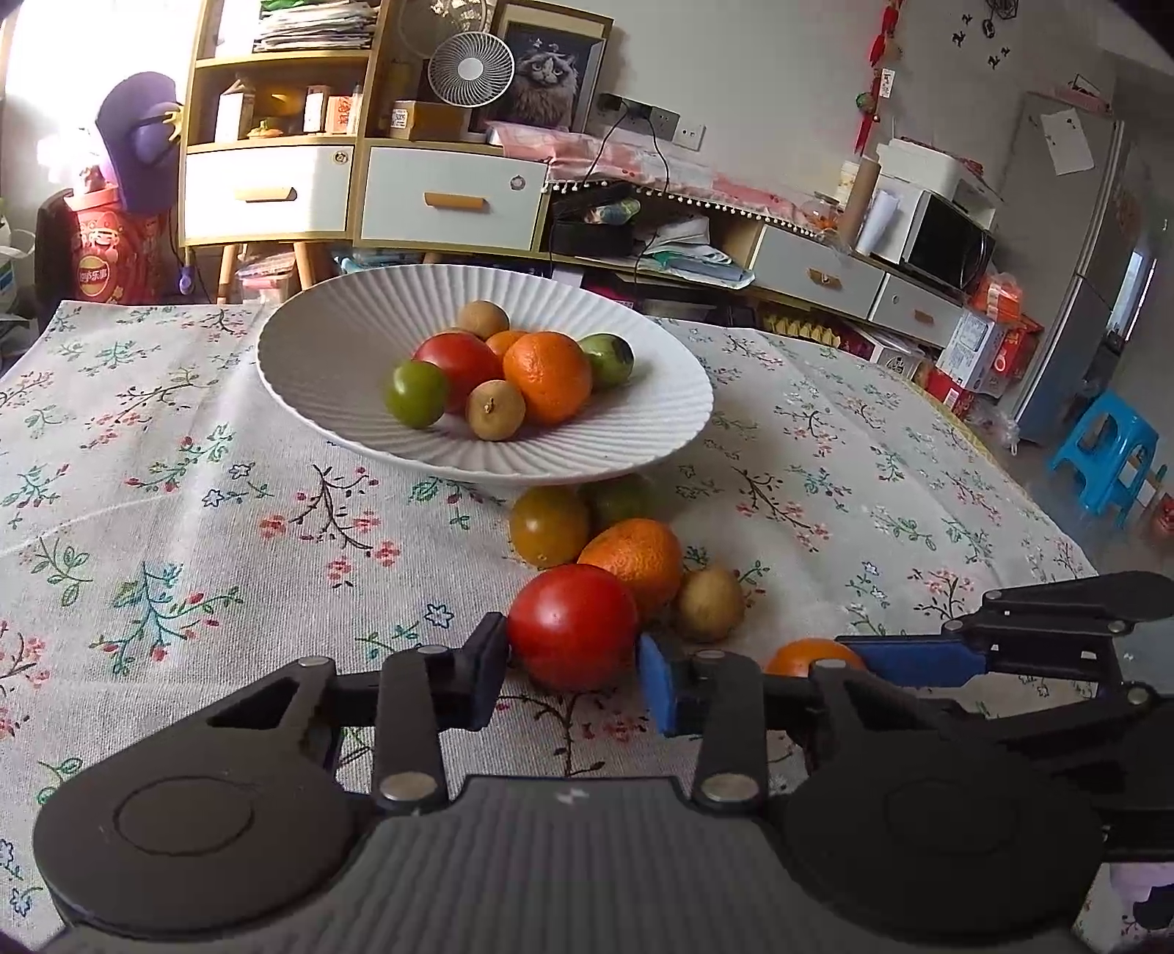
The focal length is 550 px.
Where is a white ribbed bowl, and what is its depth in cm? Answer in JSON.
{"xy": [330, 345], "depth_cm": 23.4}
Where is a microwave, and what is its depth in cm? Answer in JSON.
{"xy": [946, 238], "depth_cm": 121.3}
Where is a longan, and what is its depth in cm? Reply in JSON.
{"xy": [709, 603], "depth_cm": 17.3}
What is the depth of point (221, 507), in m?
0.18
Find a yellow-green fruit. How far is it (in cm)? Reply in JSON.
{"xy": [549, 525], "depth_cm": 18.6}
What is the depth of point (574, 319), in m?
0.31
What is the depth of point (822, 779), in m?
0.06
